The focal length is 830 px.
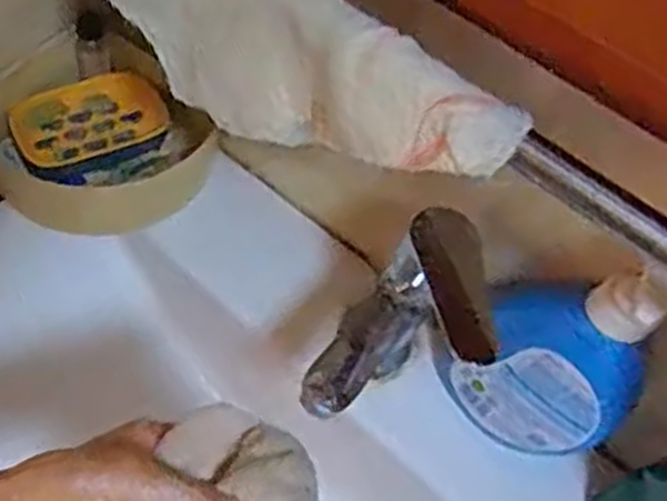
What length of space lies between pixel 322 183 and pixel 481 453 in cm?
23.5

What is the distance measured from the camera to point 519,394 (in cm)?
60.2

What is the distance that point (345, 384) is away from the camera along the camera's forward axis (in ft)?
1.732

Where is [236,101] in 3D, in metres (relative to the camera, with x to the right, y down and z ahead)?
(-0.059, -0.090, 0.501)

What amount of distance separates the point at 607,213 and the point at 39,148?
1.465 ft

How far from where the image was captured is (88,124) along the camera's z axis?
69.5 cm

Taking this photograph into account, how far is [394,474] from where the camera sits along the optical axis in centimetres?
68.4

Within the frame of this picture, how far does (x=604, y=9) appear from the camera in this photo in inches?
16.25

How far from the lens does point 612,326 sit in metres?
0.537

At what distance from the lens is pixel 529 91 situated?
485 mm

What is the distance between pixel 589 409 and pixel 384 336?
130 mm

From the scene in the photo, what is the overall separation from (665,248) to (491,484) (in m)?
0.317

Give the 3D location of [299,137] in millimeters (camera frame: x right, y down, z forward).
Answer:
(-22, -66, 494)

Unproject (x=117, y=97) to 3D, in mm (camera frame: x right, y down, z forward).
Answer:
(-190, -136, 710)

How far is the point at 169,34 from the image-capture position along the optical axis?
0.490 metres

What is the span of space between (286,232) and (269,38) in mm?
257

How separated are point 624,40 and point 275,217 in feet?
1.112

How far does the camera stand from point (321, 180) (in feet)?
2.273
